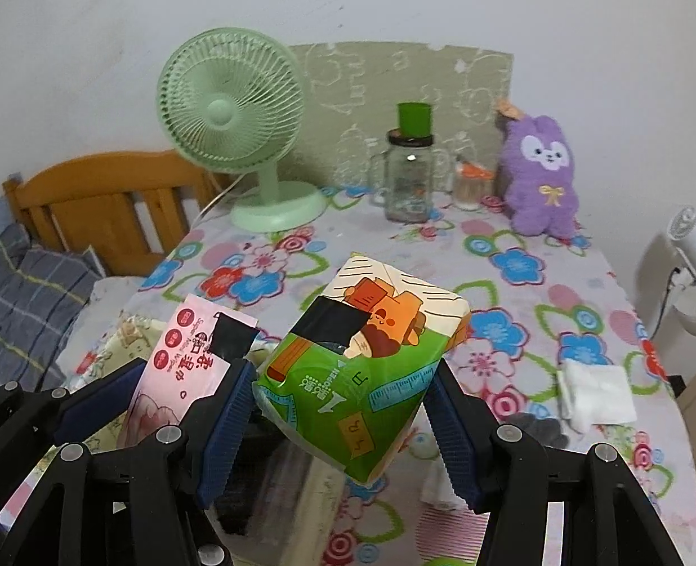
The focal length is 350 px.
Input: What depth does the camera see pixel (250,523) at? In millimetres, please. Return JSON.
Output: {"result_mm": 191}
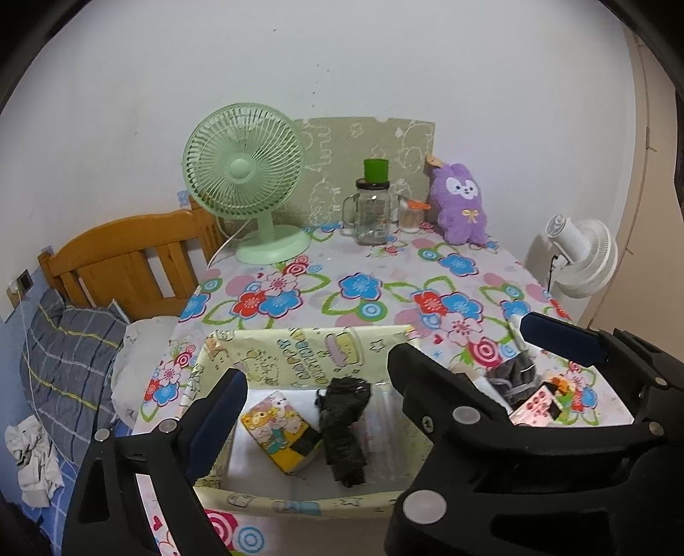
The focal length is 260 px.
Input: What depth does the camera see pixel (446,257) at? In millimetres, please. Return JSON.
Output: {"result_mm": 533}
